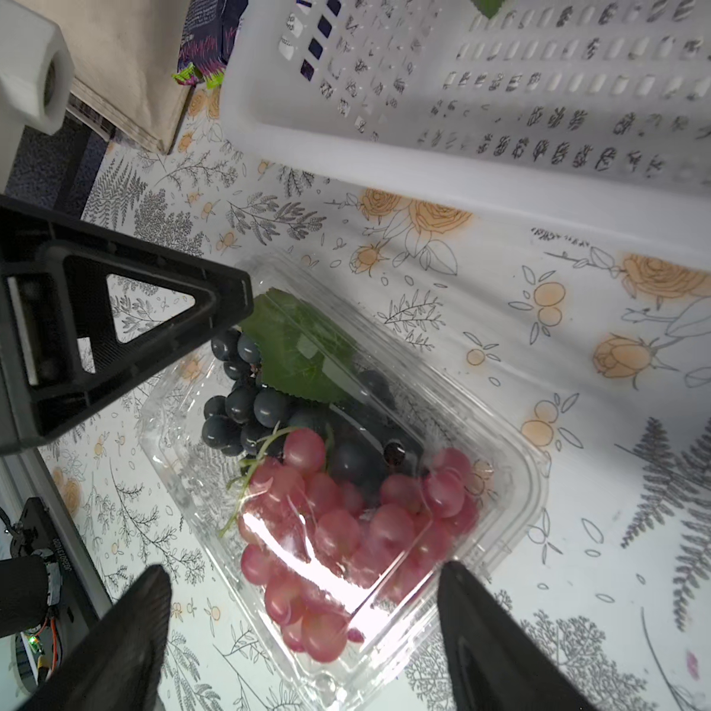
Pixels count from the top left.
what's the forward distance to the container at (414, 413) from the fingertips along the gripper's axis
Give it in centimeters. 11.9 centimeters
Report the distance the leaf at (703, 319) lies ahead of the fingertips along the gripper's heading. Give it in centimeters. 8.3 centimeters
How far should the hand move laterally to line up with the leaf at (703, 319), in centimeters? right by 15.6 centimeters
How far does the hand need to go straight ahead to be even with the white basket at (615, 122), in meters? 0.143 meters
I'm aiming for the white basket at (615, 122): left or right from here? right
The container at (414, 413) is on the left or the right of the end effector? right
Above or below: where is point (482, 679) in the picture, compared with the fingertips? below
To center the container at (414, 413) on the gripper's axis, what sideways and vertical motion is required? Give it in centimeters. right by 6.1 centimeters, then down by 3.3 centimeters
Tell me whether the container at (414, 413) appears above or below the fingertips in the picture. above
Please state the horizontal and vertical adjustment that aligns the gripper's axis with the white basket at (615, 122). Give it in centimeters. right by 14.1 centimeters, then up by 9.7 centimeters
